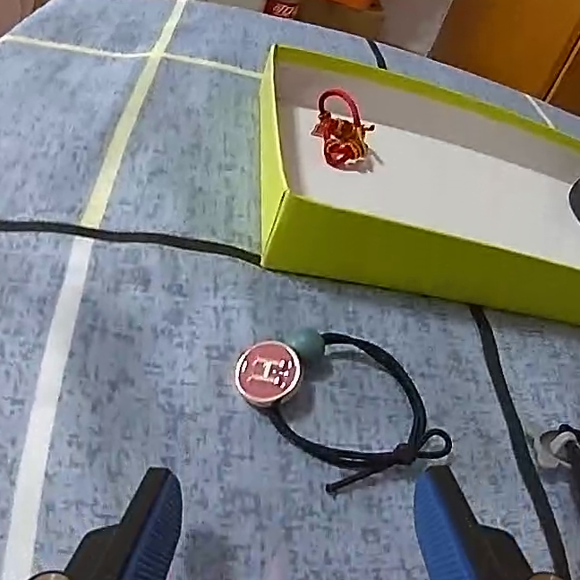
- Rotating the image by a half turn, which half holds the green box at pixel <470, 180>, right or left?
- Left.
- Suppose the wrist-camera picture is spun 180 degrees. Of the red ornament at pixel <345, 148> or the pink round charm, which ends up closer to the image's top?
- The pink round charm.
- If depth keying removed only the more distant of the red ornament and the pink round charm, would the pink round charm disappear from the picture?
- No.
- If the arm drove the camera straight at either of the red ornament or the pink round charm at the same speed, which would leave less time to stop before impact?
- The pink round charm.
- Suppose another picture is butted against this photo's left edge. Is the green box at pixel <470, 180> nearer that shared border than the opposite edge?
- No.
